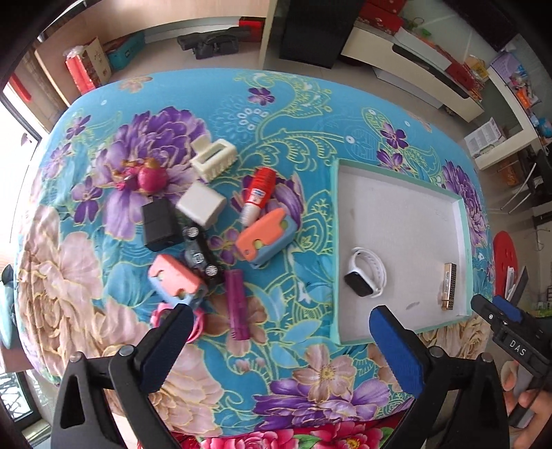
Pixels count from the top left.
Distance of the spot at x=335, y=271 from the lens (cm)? ~23.2 cm
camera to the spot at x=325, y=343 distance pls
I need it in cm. ~23.4 cm
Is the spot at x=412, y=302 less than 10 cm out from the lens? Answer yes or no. No
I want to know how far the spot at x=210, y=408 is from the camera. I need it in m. ~0.194 m
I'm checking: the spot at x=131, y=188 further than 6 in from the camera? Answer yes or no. Yes
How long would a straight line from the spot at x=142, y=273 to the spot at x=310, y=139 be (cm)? ~28.8 cm
